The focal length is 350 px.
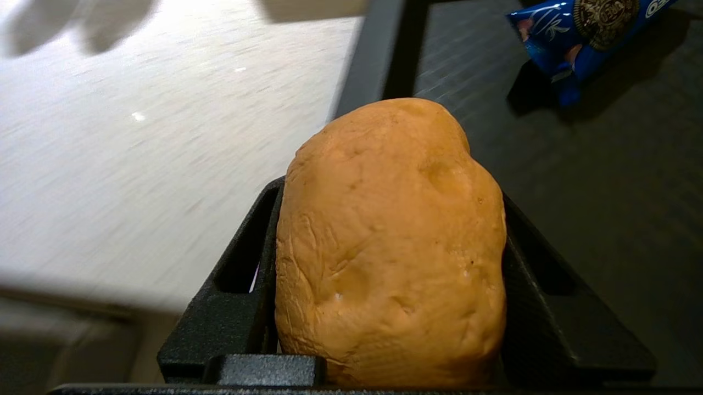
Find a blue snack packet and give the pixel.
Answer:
(576, 33)

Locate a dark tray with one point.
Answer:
(576, 164)

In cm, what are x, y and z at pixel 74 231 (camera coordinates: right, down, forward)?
(-18.1, 2.1, 22.9)

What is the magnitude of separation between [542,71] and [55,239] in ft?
1.03

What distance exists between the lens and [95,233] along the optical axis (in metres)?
0.23

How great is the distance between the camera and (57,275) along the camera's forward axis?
0.22m

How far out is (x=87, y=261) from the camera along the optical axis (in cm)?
22.0

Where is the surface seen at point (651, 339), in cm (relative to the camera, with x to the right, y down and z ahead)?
(12.6, 6.0, 14.8)

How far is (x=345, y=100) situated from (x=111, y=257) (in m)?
0.17

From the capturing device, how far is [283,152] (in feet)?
0.74

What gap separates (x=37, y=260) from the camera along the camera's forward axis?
225 millimetres

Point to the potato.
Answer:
(390,241)

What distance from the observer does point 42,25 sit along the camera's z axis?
31.6 cm

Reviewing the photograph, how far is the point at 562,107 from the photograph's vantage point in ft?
0.65

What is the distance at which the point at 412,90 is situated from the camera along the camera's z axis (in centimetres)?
22.1

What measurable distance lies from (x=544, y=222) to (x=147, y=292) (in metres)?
0.22
